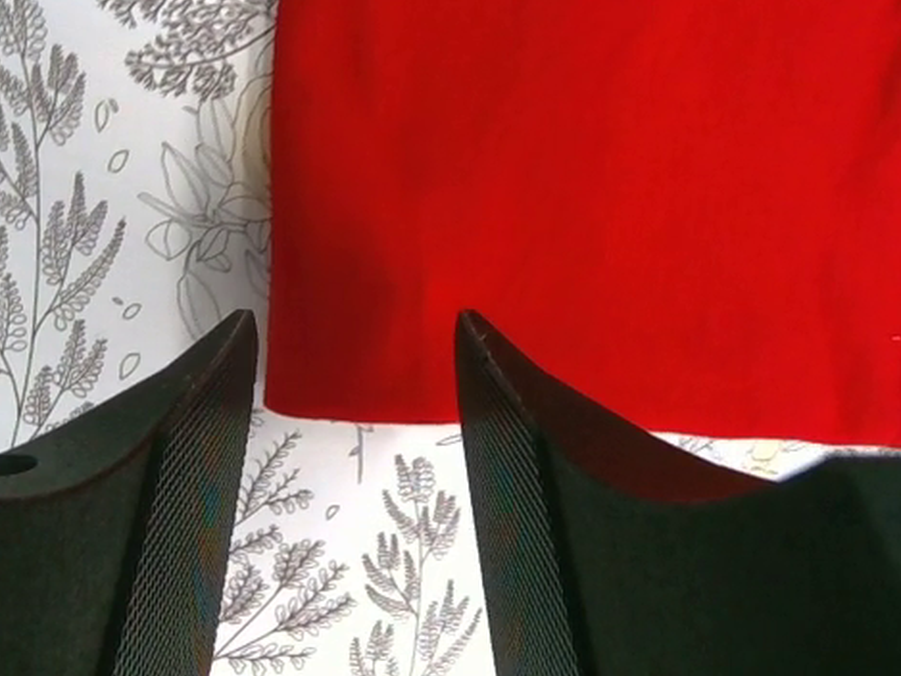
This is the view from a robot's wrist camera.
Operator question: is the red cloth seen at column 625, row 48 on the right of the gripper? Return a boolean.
true

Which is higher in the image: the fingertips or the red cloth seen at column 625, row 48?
The red cloth seen at column 625, row 48.

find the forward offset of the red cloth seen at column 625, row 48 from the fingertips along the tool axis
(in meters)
0.062 meters.

